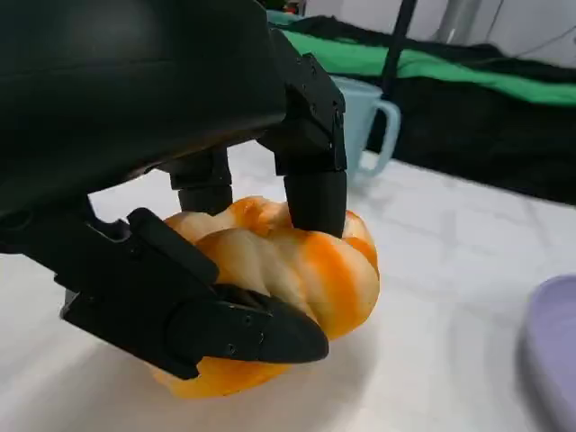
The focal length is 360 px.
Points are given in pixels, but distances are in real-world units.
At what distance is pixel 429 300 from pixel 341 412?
0.358 feet

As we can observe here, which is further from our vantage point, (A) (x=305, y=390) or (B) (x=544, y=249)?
(B) (x=544, y=249)

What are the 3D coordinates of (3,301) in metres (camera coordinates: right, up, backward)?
(-0.149, -0.044, -0.180)

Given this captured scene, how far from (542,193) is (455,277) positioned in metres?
0.475

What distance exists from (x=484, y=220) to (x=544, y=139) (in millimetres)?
359

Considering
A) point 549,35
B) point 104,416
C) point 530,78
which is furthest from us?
point 549,35

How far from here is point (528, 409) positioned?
170 millimetres

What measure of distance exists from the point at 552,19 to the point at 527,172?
4.785 ft

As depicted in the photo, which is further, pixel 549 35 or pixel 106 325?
pixel 549 35

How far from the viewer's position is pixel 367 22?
1.598 meters

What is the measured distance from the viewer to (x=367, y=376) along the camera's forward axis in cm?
17.4

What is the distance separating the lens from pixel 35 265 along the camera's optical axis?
0.679ft

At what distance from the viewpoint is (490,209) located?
38.7cm

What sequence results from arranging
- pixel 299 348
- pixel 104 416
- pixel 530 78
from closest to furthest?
pixel 299 348 → pixel 104 416 → pixel 530 78

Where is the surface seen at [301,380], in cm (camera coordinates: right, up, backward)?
(0.4, -7.7, -16.7)

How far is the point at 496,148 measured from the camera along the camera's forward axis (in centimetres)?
62.2

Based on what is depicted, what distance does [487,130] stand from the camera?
62.5 cm

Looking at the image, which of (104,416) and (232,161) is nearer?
(104,416)

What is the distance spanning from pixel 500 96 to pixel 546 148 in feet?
0.386

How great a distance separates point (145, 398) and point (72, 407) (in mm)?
27

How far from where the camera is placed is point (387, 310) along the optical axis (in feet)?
0.718

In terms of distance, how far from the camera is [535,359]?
166 mm

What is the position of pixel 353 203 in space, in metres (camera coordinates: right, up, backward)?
(0.059, 0.013, -0.347)
